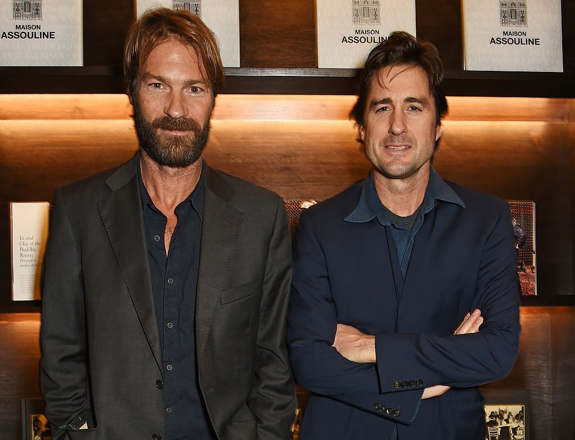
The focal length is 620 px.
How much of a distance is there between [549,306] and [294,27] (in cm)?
155

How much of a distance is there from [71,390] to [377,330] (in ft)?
3.07

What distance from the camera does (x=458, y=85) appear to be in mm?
2434

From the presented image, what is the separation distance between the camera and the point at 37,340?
2.69 meters

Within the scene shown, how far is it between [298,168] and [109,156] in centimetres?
83

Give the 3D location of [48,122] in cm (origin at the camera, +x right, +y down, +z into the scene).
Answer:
(-104, -42, 268)

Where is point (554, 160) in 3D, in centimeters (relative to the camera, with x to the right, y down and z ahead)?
(123, -28, 284)

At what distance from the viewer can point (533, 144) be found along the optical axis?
9.32ft

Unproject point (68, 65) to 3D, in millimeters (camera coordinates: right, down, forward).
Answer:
(-832, -586, 2344)

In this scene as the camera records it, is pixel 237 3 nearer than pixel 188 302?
No

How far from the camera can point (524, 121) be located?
2846 mm

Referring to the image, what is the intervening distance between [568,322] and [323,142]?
132cm

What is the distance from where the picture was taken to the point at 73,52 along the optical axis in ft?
7.73

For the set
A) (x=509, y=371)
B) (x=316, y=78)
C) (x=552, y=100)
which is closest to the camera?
(x=509, y=371)

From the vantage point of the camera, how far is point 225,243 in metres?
1.86

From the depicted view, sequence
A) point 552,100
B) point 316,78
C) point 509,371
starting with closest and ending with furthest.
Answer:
point 509,371, point 316,78, point 552,100

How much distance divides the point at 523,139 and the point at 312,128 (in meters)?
0.98

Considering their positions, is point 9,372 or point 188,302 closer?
point 188,302

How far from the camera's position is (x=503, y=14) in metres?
2.48

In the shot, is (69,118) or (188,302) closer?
(188,302)

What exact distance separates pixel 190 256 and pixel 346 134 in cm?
117

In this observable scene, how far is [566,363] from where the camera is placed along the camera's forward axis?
2.73 metres

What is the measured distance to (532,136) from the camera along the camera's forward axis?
9.31 ft
